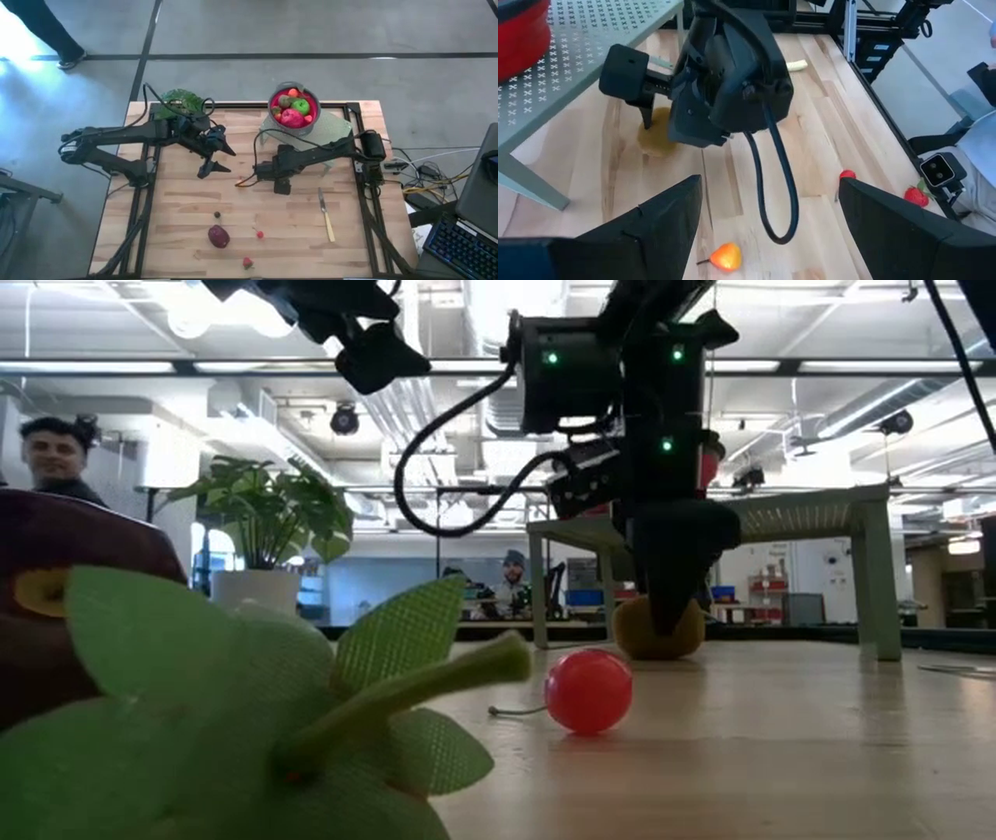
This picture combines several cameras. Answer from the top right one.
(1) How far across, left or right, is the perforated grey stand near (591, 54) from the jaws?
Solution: In the left-right direction, the perforated grey stand near (591, 54) is displaced from the claw by 18.3 cm left.
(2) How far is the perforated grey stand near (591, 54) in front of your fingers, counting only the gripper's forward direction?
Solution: Along the gripper's pointing direction, the perforated grey stand near (591, 54) lies ahead of the fingertips by 19.2 cm.
